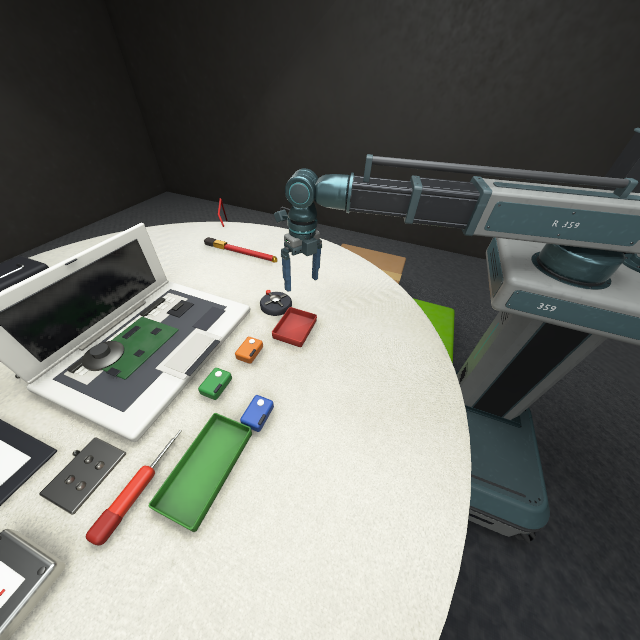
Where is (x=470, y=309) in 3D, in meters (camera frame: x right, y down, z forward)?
(1.162, -0.081, 2.119)

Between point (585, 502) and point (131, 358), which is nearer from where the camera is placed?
point (131, 358)

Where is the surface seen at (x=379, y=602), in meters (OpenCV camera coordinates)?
(0.097, 0.458, 0.445)

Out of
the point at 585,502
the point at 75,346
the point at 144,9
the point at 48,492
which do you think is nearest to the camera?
the point at 48,492

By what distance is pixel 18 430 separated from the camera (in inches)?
23.91

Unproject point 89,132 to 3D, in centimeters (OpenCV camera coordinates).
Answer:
(-219.0, -178.1, 260.7)

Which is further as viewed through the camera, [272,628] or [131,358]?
[131,358]

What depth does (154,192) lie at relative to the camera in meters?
3.405

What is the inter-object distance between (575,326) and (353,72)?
2.507 meters

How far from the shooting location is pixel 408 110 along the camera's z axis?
216.7 cm

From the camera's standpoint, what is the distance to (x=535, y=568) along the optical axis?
3.405 feet

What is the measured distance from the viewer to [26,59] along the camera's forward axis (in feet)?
6.901

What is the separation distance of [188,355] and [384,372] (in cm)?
54.1

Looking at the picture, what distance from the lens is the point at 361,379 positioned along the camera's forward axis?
753mm

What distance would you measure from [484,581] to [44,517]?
53.32 inches

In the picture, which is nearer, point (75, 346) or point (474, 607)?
point (75, 346)

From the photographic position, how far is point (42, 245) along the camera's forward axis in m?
2.503

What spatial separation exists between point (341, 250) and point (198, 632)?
118.2 centimetres

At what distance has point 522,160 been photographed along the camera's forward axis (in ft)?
6.931

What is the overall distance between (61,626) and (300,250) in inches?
29.62

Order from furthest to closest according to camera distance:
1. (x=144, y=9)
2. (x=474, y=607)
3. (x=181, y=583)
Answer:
(x=144, y=9) → (x=474, y=607) → (x=181, y=583)

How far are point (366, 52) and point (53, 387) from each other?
107.85 inches

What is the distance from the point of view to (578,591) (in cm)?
99.7
